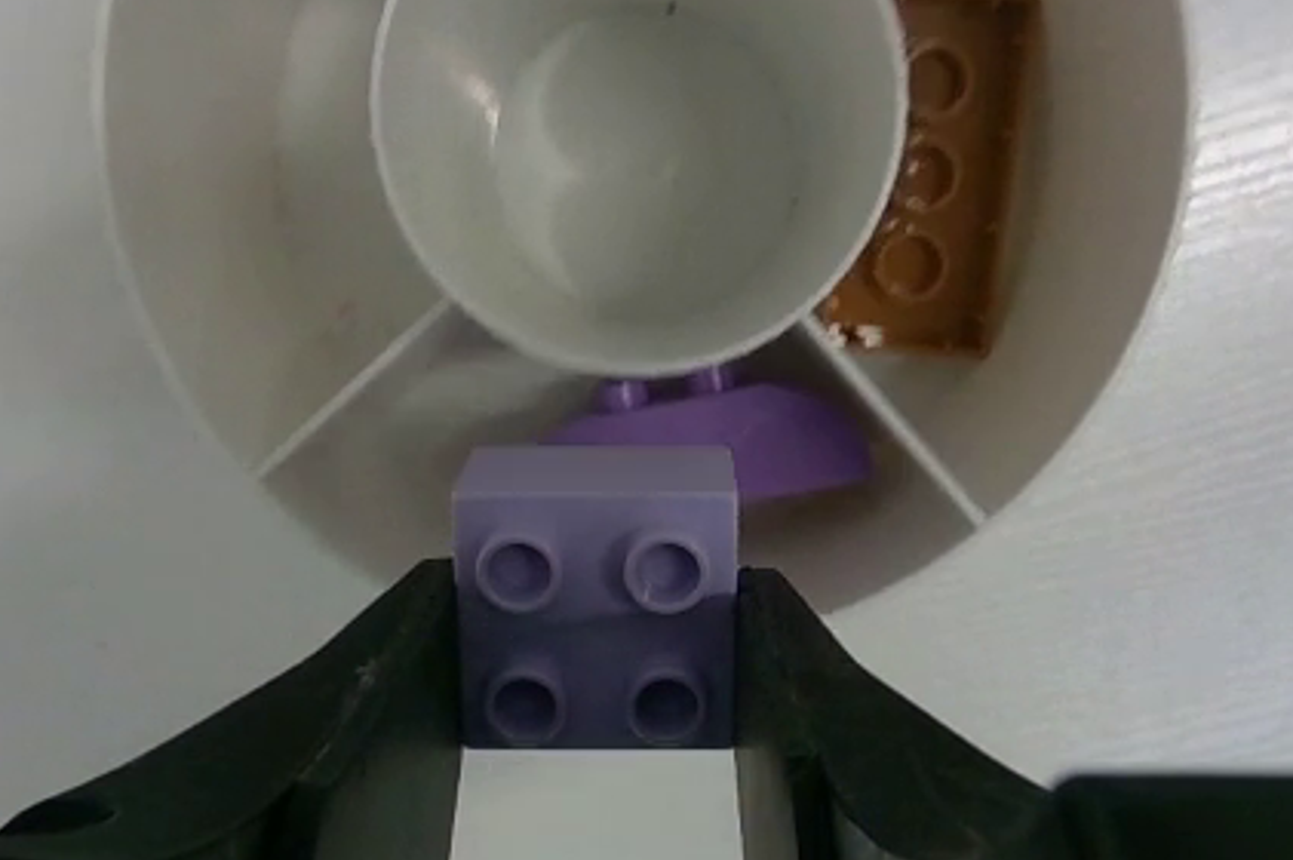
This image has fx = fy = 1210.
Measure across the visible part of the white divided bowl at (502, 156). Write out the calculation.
Real size ≈ 14.7 cm
Edges: (105, 156), (1187, 156)
Size in pixels = 1187 - 105 = 1082 px
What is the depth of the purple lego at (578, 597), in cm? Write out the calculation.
Real size ≈ 3.1 cm
Edges: (459, 597), (732, 597)
Size in pixels = 732 - 459 = 273 px
Distance from the camera = focal length · real size / size in pixels = 1210 · 3.1 / 273 = 13.7 cm
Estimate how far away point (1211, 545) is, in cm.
25.9
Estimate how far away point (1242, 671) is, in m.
0.26
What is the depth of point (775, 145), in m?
0.22
